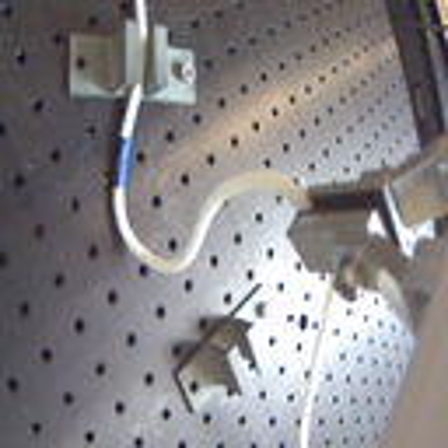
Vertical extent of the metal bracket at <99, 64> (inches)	1.2
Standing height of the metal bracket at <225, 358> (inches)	1.1
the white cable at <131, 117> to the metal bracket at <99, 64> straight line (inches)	1.3
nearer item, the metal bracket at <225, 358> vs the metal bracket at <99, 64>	metal bracket at <99, 64>
